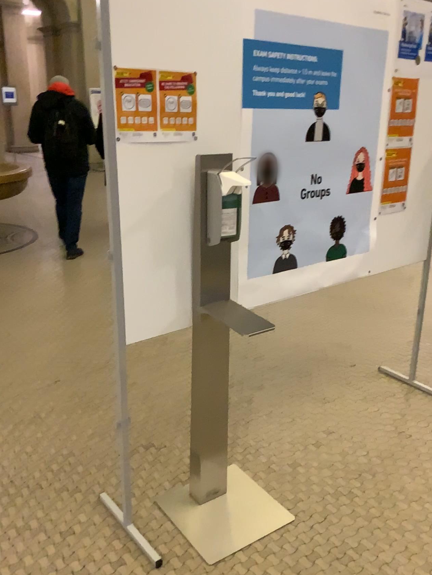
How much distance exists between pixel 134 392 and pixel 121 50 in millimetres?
1904

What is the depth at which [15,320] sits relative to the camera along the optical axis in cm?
392

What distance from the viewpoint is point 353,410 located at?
2.81 meters

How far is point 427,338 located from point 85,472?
8.04 feet

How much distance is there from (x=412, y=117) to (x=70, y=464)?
7.18 feet

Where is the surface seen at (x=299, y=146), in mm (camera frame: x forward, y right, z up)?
(2083, 319, 543)

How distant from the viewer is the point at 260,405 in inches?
113

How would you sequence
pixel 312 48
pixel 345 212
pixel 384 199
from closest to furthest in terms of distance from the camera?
pixel 312 48, pixel 345 212, pixel 384 199

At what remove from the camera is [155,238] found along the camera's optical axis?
1.77 metres

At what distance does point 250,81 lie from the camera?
185 cm

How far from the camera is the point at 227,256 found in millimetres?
1962

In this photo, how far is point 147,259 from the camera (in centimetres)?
178

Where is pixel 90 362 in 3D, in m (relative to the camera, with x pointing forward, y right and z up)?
(3.32, -0.76, -0.45)

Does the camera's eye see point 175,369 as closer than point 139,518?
No

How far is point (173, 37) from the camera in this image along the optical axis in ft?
5.36

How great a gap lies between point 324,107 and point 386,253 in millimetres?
869

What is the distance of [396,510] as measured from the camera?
6.95 feet

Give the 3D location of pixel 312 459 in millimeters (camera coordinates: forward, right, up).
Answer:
(2423, 425, -762)

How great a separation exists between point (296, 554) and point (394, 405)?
1.19 m

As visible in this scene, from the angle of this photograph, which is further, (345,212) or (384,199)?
(384,199)

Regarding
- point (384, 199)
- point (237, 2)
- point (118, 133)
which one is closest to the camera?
point (118, 133)

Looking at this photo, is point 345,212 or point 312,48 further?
point 345,212

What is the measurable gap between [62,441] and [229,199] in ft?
4.81
